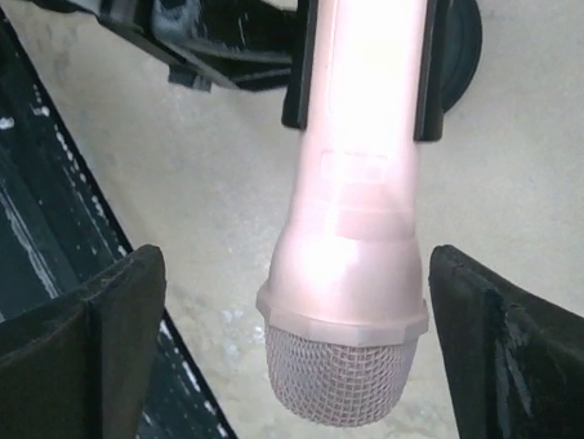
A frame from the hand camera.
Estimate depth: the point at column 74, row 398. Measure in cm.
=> 9.4 centimeters
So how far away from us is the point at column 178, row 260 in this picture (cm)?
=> 39.0 centimeters
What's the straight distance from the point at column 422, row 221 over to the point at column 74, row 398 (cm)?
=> 28.8 centimeters
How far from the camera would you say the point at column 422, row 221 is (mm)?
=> 354 millimeters
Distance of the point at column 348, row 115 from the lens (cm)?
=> 13.8 centimeters
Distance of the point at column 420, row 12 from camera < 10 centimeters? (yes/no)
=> no
